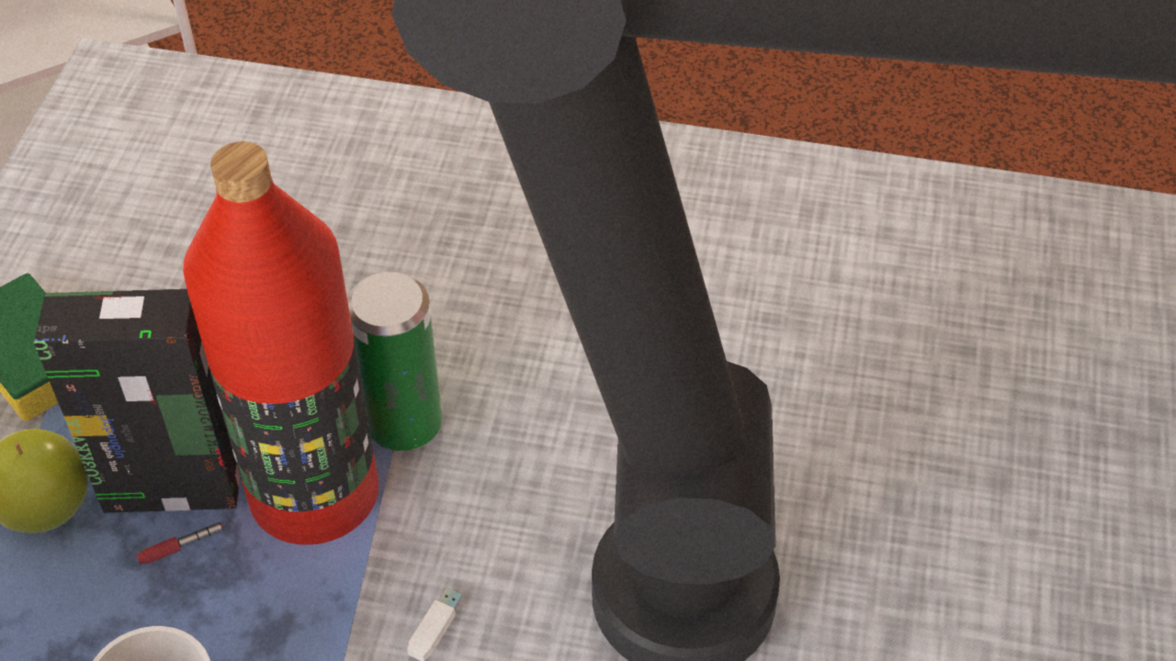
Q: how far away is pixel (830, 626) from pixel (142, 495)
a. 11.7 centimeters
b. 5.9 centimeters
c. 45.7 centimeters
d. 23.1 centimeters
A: c. 45.7 centimeters
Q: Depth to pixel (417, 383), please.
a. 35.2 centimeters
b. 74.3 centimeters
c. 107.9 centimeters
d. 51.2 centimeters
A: c. 107.9 centimeters
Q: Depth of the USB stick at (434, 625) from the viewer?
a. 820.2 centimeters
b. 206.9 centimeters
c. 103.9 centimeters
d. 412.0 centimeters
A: c. 103.9 centimeters
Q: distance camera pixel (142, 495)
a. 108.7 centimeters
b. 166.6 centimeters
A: a. 108.7 centimeters
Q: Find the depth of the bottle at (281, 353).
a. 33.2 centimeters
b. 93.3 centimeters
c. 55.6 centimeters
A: b. 93.3 centimeters
